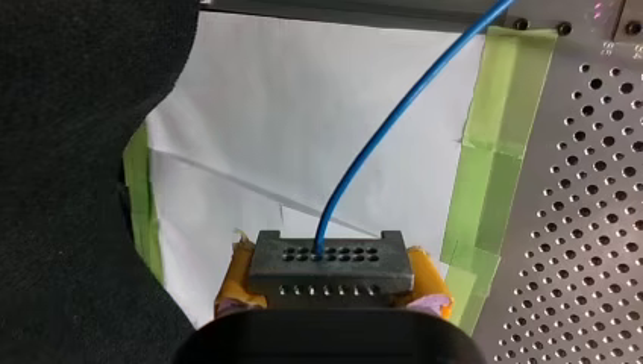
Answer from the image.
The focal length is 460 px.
> The point at x=135, y=220 — depth? Report lengths in centimetres.
63.5
> Going by depth from the camera, is the point at x=460, y=31 the nearer one relative to the point at x=363, y=176?
yep
> For this image, is the camera closer to the point at x=392, y=106 or not, when compared with the point at x=580, y=58?
nope
> Camera-to-point at x=141, y=64 range? Report lengths in centimetres.
42.9
> Estimate how far the point at x=363, y=176 lies from the point at x=141, y=64 in the physical scene. Report lengths in centimetres.
23.5
> What's the depth to the point at x=357, y=235? Report lengths in centimetres.
47.8
